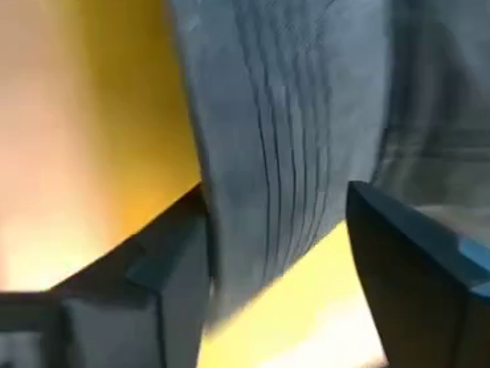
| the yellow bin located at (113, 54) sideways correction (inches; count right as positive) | -2.6 |
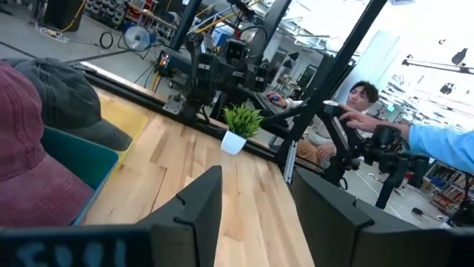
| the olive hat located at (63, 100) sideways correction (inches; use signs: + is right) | -11.5 |
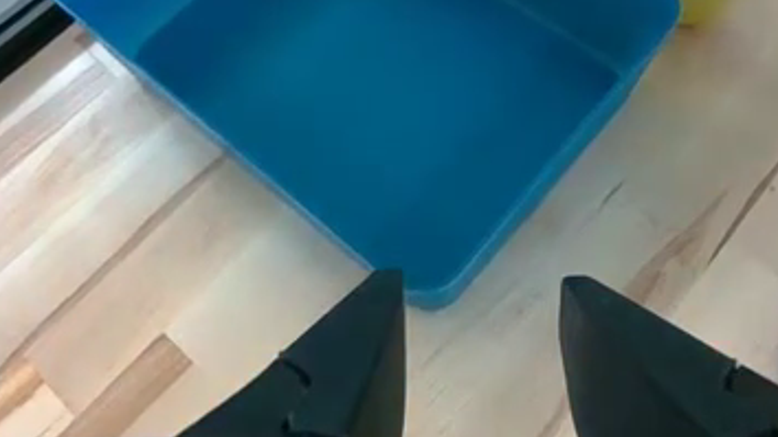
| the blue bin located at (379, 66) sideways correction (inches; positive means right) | -1.5 |
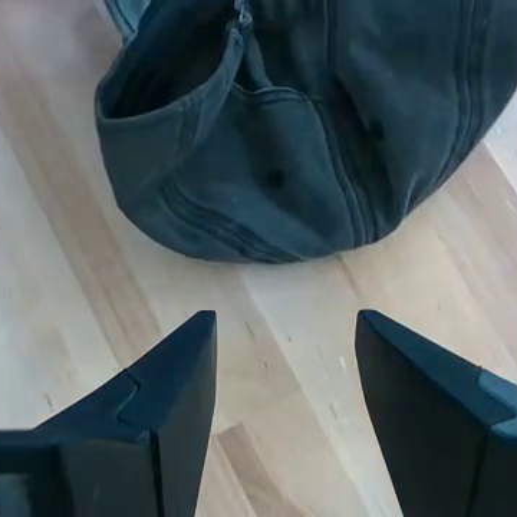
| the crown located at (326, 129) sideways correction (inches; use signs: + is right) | +0.9 |
